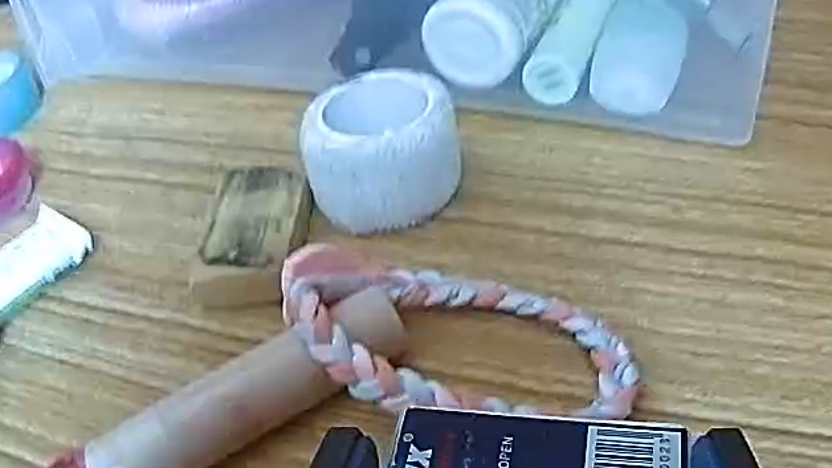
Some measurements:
(1) How broad is the white tape roll at (378, 139)?
(A) 3.7 cm (B) 6.3 cm (C) 2.1 cm
Solution: (A)
(2) Find the distance between the white tape roll at (378, 139) and the camera.
(A) 18.2 cm (B) 4.9 cm (C) 7.5 cm (D) 11.7 cm
Solution: (A)
(3) Let me know the depth of the small white bottle at (488, 19).
(A) 20.7 cm (B) 8.3 cm (C) 32.7 cm (D) 13.1 cm
Solution: (A)
(4) How far does the camera sit from the pale green tube?
(A) 8.9 cm (B) 13.8 cm (C) 21.5 cm
Solution: (C)
